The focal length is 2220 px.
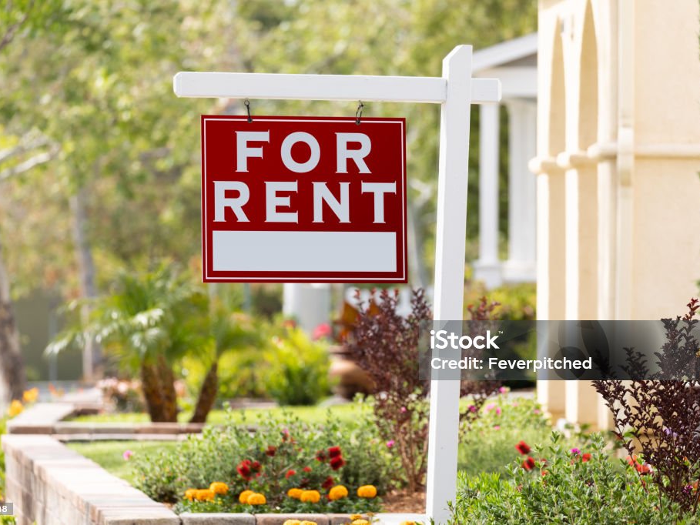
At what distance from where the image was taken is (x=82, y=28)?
98.7ft

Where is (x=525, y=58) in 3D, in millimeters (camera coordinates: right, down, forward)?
(2803, -3264, 35479)

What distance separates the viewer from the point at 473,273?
39727mm

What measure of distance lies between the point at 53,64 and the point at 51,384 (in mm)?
23003

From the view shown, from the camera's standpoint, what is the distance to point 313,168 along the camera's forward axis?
11038 mm

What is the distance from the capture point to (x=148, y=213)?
61.8 metres

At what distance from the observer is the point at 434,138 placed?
5891cm

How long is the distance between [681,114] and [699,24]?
747mm

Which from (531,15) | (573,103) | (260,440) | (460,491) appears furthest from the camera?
(531,15)

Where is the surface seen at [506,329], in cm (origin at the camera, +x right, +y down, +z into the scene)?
(211, 91, 2999)

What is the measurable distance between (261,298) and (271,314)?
1.78 metres

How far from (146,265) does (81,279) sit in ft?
83.6

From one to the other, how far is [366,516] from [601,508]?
94.5 inches

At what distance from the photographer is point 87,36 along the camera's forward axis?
30003mm

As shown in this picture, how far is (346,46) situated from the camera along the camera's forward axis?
44.3m

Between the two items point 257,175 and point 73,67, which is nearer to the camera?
point 257,175

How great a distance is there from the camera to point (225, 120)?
432 inches

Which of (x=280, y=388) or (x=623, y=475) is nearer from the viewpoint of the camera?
(x=623, y=475)

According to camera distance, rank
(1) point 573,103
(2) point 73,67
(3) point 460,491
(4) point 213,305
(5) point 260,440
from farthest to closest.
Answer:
1. (2) point 73,67
2. (4) point 213,305
3. (1) point 573,103
4. (5) point 260,440
5. (3) point 460,491

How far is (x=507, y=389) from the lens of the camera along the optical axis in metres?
16.9

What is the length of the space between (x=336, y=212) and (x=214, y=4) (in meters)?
26.9

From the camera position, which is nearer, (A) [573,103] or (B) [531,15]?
(A) [573,103]

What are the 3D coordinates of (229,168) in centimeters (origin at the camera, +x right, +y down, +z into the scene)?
(-59, -47, 1097)
